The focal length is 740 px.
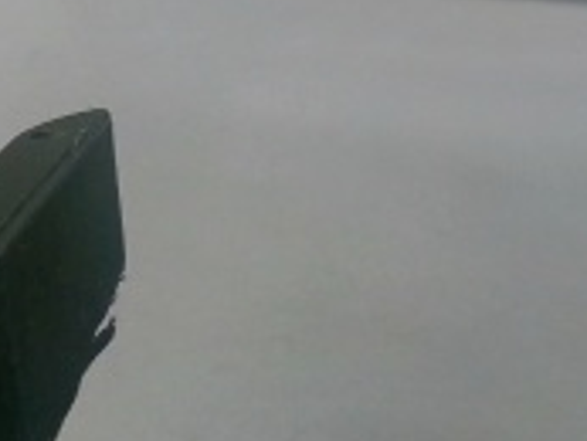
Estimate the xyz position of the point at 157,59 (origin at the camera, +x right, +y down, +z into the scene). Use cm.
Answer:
(-3.8, -4.6, 20.8)

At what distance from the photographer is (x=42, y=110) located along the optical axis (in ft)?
0.654

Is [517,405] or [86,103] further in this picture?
[86,103]

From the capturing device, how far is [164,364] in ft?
0.514

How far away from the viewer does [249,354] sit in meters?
0.157

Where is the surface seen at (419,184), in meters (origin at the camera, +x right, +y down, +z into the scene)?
(0.031, -0.009, 0.179)

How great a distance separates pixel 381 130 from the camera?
18.9 cm

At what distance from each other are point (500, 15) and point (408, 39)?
29mm

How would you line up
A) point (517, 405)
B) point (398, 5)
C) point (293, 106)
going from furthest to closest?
1. point (398, 5)
2. point (293, 106)
3. point (517, 405)

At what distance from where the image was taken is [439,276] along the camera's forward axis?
0.540 ft

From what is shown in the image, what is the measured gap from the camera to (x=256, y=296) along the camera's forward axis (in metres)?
0.165

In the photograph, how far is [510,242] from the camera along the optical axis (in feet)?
0.553

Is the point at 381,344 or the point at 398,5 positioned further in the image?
the point at 398,5

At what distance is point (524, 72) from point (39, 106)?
132 mm

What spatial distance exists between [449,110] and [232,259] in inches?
2.76

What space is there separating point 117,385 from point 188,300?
0.075 feet

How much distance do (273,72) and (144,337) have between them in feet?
0.270

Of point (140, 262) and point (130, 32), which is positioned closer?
point (140, 262)

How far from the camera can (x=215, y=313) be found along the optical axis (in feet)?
0.533

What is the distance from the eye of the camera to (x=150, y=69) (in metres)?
0.206

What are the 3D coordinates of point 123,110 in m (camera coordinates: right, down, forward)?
(-0.045, -0.030, 0.198)

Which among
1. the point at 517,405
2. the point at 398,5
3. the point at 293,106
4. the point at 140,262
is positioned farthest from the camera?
the point at 398,5
